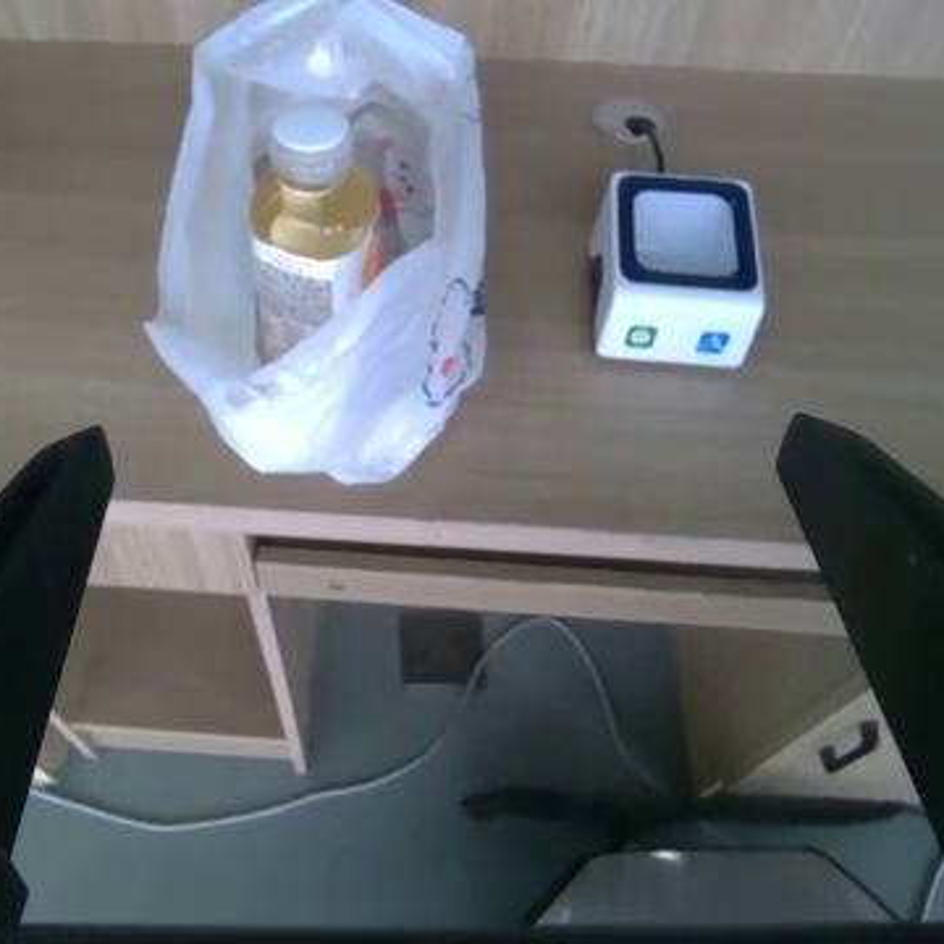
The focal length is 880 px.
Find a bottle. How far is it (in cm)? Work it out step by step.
Pixel: (318, 192)
Opposite edges: (253, 233), (373, 233)
Size in the image = 373 - 253 = 120 px
Actual size ~ 6.1 cm
Depth = focal length * actual size / size in the image = 880 * 6.1 / 120 = 44.7 cm
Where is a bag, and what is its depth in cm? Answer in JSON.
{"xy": [336, 410], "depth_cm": 42.0}
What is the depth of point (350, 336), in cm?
40.9
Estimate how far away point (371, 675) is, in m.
1.179
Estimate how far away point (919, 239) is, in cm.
62.8
